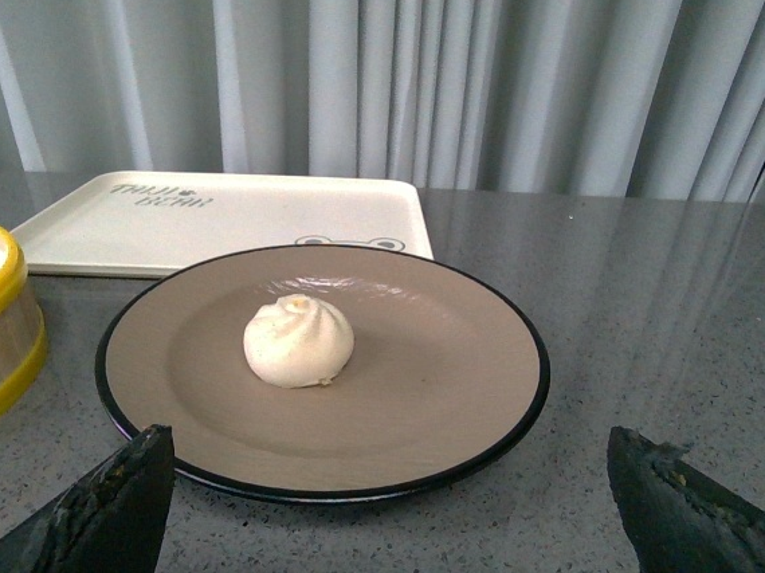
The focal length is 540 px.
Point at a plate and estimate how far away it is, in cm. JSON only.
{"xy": [444, 381], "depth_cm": 27.8}
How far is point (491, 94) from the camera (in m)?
0.63
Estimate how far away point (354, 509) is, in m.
0.23
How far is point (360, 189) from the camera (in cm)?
63.9
